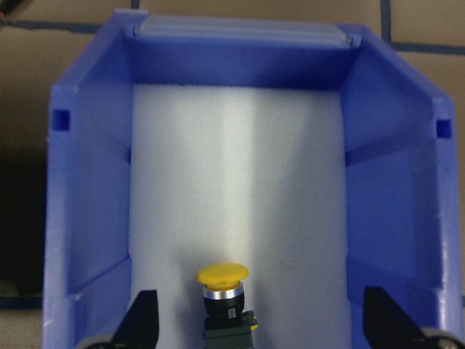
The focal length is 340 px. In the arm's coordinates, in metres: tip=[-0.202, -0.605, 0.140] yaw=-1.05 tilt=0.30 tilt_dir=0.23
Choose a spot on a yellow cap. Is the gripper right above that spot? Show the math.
Yellow cap: pixel (223, 276)
Going straight down, the gripper lands at: (241, 276)
Error right in the picture: about -0.013 m
Error up in the picture: about 0.000 m
Picture right, in the arm's axes = (cos(yaw), sin(yaw)) = (cos(-1.05), sin(-1.05)) = (0.498, -0.867)
Picture up, in the arm's axes = (-sin(yaw), cos(yaw)) = (0.867, 0.498)
Move = error right * picture right + error up * picture up = -0.013 * (0.498, -0.867) + 0.000 * (0.867, 0.498) = (-0.006, 0.011) m
Goal = tip + move = (-0.202, -0.605) + (-0.006, 0.011) = (-0.208, -0.594) m
Distance to move = sqrt((-0.006)^2 + 0.011^2) = 0.013 m
Lined up (within 0.02 m)? 0.013 < 0.02, so yes
